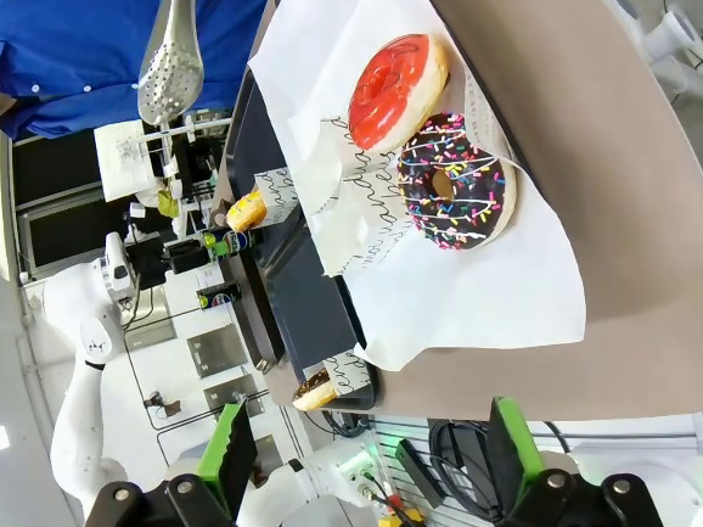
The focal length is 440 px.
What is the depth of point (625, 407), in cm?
24.5
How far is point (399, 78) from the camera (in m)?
0.26
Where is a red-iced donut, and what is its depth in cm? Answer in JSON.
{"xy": [398, 91], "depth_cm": 26.4}
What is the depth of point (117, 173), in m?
2.34
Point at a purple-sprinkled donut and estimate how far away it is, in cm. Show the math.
Location: (459, 186)
Edge pixels: (411, 137), (494, 237)
Apparent size = sqrt((494 - 411)**2 + (237 - 137)**2) = 130 px
Actual size ~ 8.6 cm
Distance = focal length * actual size / apparent size = 440 * 8.6 / 130 = 29.1 cm
